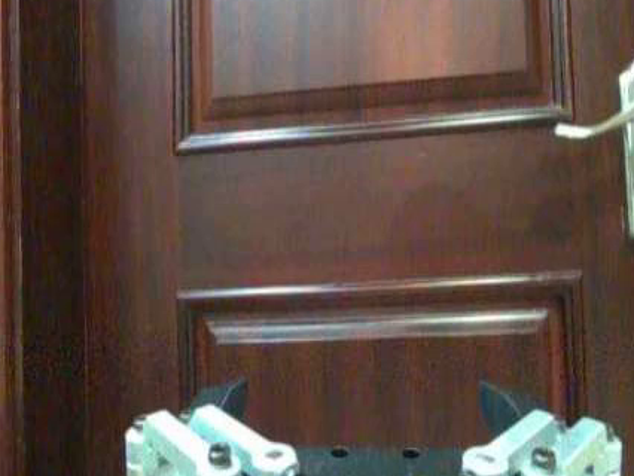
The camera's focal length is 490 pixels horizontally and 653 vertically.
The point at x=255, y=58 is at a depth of 56.4 cm.
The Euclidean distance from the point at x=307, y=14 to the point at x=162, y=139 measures 20.1 cm.
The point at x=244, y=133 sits 56.3 cm from the camera.
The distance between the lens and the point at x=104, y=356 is 57.7 cm.
